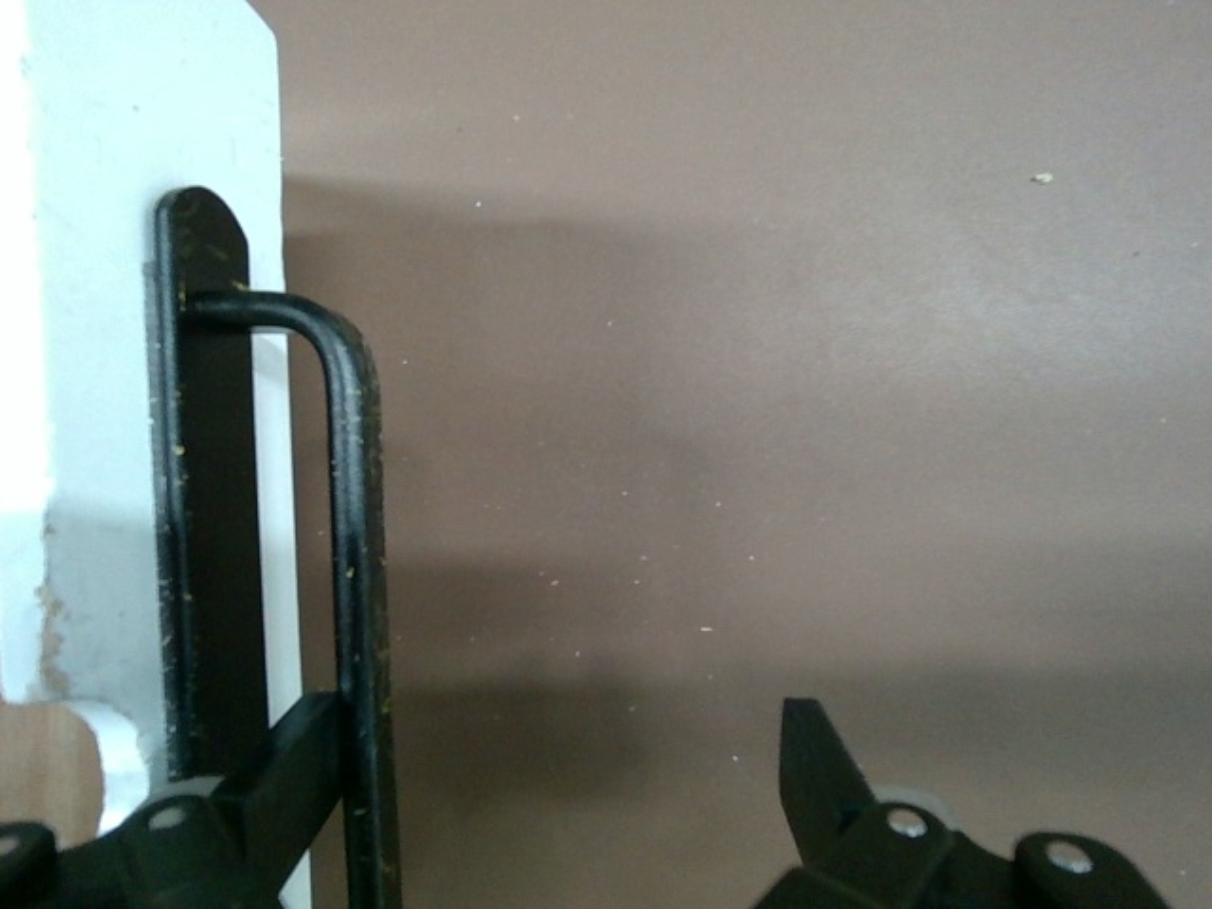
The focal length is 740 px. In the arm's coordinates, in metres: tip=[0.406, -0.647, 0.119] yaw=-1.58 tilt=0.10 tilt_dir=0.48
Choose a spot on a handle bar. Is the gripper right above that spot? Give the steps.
Handle bar: at (355, 569)
Where the gripper would land: (602, 618)
Error right in the image ≈ -0.035 m
Error up in the image ≈ 0.043 m
Image right, in the arm's axes = (cos(yaw), sin(yaw)) = (cos(-1.58), sin(-1.58)) = (-0.009, -1.000)
Image up, in the arm's axes = (-sin(yaw), cos(yaw)) = (1.000, -0.009)
Move = error right × image right + error up × image up = -0.035 × (-0.009, -1.000) + 0.043 × (1.000, -0.009) = (0.043, 0.035) m
Target = tip + move = (0.406, -0.647) + (0.043, 0.035) = (0.449, -0.612) m
Length of the move = √(0.043² + 0.035²) = 0.055 m
Lined up (within 0.02 m)? 0.055 ≥ 0.02, so no
